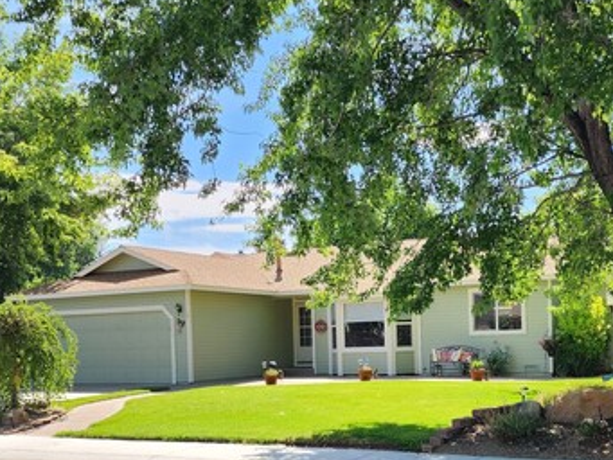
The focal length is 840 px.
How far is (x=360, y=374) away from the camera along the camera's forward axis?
23757 mm

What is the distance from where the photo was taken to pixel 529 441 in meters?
11.2

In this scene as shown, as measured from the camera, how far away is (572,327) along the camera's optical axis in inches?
896

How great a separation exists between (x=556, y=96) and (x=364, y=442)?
6.53 metres

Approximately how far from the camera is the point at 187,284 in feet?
81.5

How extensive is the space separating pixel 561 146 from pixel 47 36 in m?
7.48

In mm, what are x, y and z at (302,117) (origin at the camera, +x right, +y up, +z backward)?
(-32, 1482, -11355)

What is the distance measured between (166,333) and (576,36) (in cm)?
2003

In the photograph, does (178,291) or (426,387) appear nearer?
(426,387)

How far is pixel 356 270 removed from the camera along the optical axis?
14.3m

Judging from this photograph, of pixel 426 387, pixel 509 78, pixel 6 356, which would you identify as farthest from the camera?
pixel 426 387

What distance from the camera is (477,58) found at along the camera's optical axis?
38.6 ft

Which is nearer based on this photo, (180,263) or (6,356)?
(6,356)

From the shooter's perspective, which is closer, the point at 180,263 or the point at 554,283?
the point at 554,283

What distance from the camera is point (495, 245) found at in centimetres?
1268

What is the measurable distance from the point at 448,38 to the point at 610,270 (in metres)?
5.33

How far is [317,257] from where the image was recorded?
3057 cm

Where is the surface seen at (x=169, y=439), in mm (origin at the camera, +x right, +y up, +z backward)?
(-2160, -3347, -13689)

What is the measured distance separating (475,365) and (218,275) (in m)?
9.10

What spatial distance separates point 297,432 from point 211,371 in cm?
1319

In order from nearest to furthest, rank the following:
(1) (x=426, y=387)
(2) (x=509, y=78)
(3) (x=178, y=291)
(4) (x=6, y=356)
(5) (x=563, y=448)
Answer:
1. (2) (x=509, y=78)
2. (5) (x=563, y=448)
3. (4) (x=6, y=356)
4. (1) (x=426, y=387)
5. (3) (x=178, y=291)

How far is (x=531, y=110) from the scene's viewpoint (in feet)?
31.5

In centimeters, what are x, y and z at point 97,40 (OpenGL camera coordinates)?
(-252, 231, -1088)
